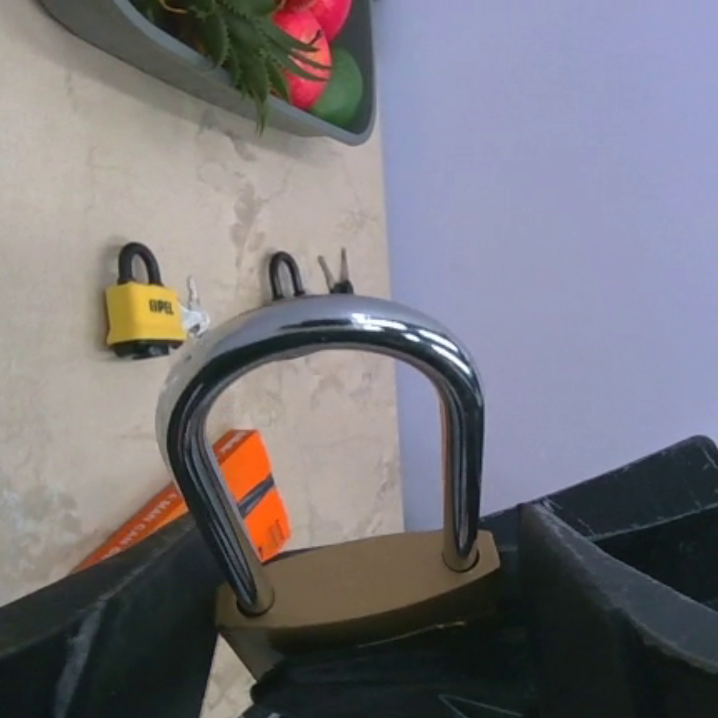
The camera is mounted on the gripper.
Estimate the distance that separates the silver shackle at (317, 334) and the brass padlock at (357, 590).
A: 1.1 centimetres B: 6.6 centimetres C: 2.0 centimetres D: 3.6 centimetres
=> B
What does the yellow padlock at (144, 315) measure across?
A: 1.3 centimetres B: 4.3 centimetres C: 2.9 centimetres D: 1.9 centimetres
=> B
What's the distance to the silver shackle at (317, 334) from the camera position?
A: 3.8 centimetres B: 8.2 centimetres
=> B
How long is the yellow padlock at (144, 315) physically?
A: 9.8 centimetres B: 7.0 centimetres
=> B
